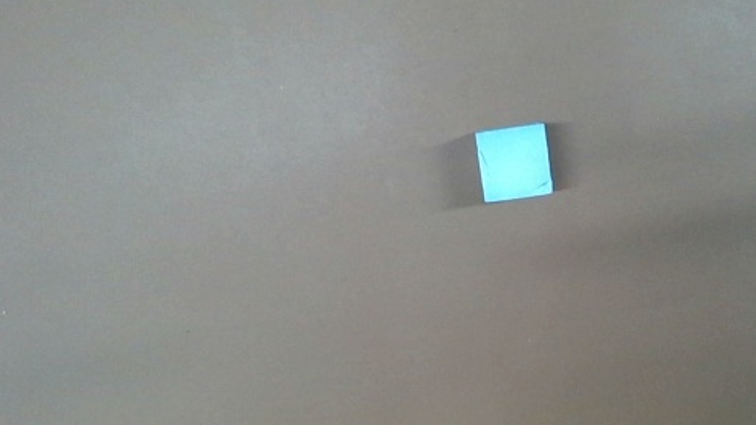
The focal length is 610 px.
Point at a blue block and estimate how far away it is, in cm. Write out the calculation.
Pixel: (516, 171)
Edge pixels: (479, 168), (549, 158)
Apparent span = sqrt((549 - 479)^2 + (168 - 158)^2) = 71 px
Real span: about 6.4 cm
Depth = focal length * real span / apparent span = 610 * 6.4 / 71 = 55.0 cm
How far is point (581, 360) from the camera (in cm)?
61.9
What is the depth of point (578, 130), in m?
0.576
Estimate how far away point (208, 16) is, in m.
0.569
